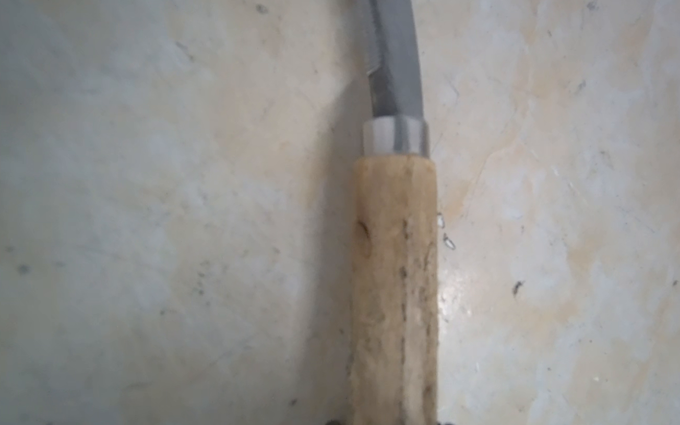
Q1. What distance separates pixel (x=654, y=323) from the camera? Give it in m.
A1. I'd say 0.128 m.

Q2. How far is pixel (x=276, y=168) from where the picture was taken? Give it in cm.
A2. Its depth is about 8.9 cm.

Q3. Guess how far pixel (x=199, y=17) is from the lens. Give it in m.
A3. Maybe 0.085 m.

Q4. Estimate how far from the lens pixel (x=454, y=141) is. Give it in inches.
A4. The camera is 4.1 in from pixel (x=454, y=141).

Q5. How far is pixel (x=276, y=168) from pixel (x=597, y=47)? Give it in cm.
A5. That's roughly 12.0 cm.

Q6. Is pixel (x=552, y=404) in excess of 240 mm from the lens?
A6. no

